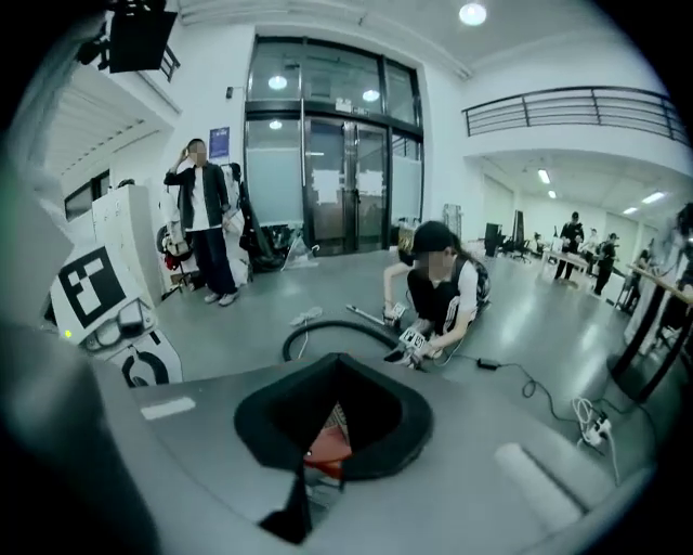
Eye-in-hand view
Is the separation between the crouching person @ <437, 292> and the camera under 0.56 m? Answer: No.
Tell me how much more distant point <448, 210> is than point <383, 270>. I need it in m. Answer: 0.93 m.
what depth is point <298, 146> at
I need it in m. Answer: 2.29 m.
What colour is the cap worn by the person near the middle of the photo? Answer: Black
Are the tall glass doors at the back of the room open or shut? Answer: Shut
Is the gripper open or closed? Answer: I can't tell for sure, because the gripper's jaws aren't clearly visible in this photo.
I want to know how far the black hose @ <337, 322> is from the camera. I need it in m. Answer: 1.21 m.
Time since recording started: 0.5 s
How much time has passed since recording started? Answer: 0.5 seconds have passed since recording started.
